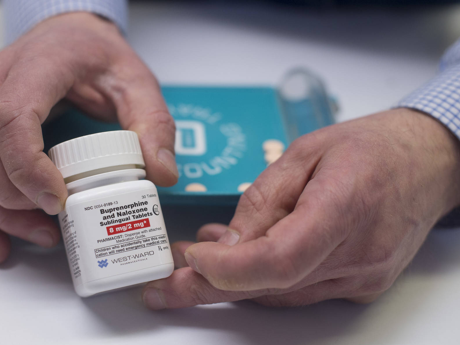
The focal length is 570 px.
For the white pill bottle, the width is 1.6 inches.
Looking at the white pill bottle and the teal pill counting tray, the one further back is the teal pill counting tray.
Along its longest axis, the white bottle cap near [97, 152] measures 1.4 inches.
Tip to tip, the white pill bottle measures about 2.4 inches.
